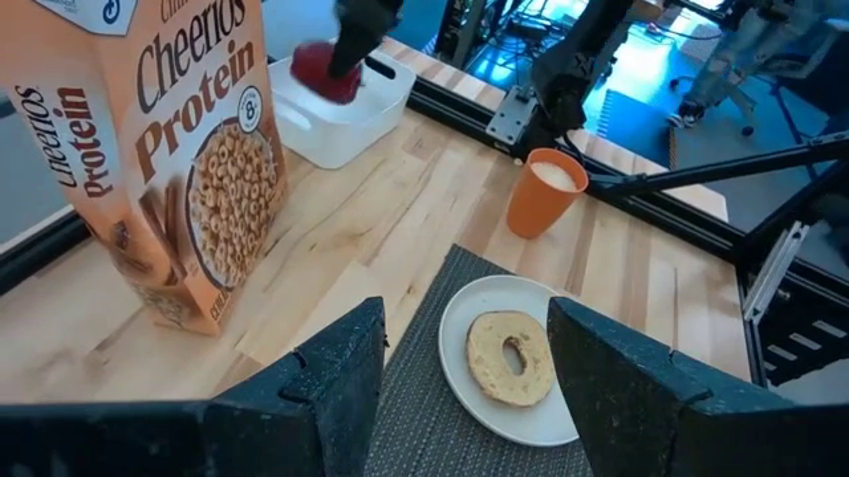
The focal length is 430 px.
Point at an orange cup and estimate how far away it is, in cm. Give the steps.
Position in the image: (540, 200)
Endpoints: (507, 224), (571, 157)
Size in pixels = sqrt((571 - 507)^2 + (224 - 157)^2) = 93 px
Physical size ≈ 11.8 cm
Depth = focal length * physical size / size in pixels = 430 * 11.8 / 93 = 54.6 cm
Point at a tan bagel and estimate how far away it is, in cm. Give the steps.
Position in the image: (520, 390)
Endpoints: (504, 312), (515, 405)
Size in pixels = sqrt((515 - 504)^2 + (405 - 312)^2) = 94 px
Physical size ≈ 9.6 cm
Depth = focal length * physical size / size in pixels = 430 * 9.6 / 94 = 43.9 cm
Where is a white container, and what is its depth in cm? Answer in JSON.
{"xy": [328, 130], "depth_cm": 51.5}
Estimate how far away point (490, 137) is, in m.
0.687
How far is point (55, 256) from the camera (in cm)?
39.2
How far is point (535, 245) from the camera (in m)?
0.578
